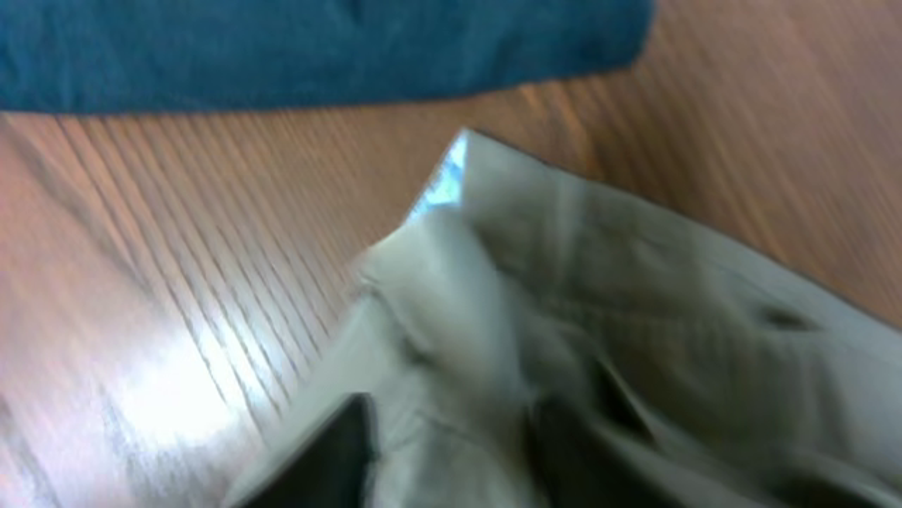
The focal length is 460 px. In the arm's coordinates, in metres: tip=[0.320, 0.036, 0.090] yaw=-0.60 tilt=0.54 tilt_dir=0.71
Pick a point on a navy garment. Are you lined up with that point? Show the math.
Navy garment: pixel (99, 55)
Spot straight below the gripper: (416, 350)
Gap right in the image ≈ -0.122 m
Gap up in the image ≈ 0.113 m
Image right, in the arm's axes = (cos(yaw), sin(yaw)) = (cos(-0.60), sin(-0.60)) = (0.825, -0.565)
Image up, in the arm's axes = (-sin(yaw), cos(yaw)) = (0.565, 0.825)
Move = gap right × image right + gap up × image up = -0.122 × (0.825, -0.565) + 0.113 × (0.565, 0.825) = (-0.037, 0.162) m
New position = tip + move = (0.320, 0.036) + (-0.037, 0.162) = (0.283, 0.198) m
Distance to move = √((-0.037)² + 0.162²) = 0.166 m
Lined up (within 0.02 m)? 0.166 ≥ 0.02, so no
